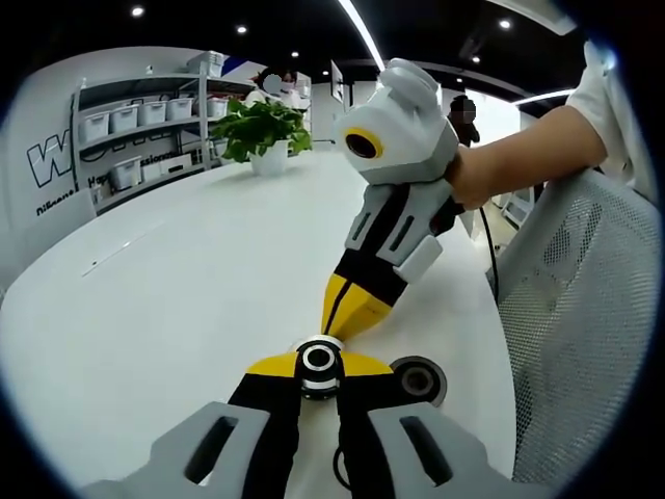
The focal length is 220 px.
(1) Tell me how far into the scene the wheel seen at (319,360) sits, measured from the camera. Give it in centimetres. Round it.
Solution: about 13 centimetres
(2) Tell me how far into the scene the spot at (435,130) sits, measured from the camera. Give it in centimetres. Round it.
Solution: about 11 centimetres
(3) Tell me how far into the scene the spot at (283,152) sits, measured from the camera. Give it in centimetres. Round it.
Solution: about 72 centimetres
